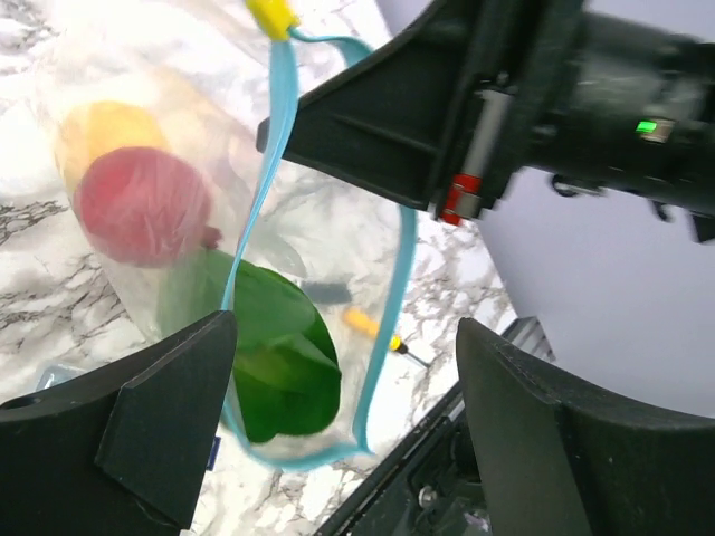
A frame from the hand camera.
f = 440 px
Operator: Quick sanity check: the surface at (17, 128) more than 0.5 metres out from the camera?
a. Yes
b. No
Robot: b
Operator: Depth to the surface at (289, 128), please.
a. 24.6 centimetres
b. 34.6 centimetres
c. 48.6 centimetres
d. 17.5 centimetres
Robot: d
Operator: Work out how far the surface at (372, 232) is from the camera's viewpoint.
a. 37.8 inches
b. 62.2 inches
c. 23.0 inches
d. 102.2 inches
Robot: c
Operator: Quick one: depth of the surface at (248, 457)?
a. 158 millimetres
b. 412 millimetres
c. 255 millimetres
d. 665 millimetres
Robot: b
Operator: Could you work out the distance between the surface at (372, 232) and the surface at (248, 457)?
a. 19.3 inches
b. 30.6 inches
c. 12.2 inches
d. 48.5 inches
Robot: c
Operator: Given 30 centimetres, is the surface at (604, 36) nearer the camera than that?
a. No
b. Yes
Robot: b
